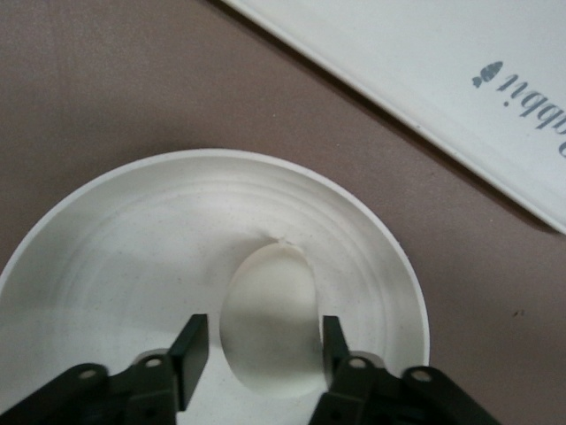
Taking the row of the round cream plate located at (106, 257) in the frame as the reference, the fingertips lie below it.
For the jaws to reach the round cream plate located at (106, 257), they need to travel 7.1 centimetres to the left, 4.4 centimetres up and 0.5 centimetres back.
